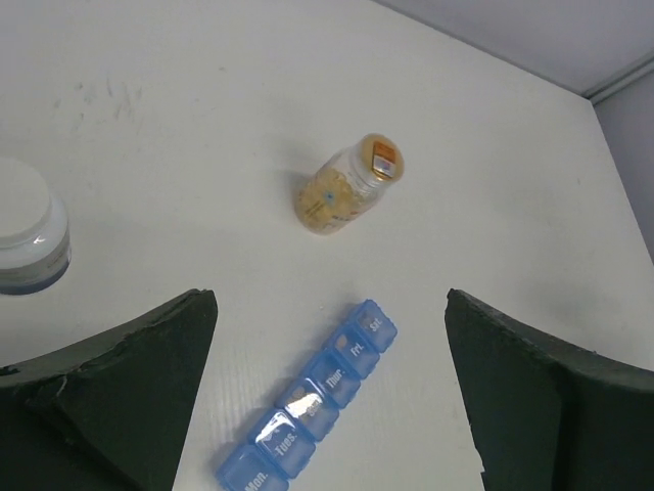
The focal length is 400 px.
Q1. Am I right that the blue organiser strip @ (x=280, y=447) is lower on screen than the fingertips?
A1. yes

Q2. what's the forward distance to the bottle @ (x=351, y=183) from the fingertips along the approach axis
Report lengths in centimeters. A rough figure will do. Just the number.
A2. 14

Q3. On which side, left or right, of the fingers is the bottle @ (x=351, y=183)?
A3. right

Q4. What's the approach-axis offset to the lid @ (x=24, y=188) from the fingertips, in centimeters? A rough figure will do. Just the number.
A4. 5

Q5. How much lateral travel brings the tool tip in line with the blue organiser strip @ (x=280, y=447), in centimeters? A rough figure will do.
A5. 3 left

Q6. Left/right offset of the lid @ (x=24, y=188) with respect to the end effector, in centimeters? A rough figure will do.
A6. 14 left

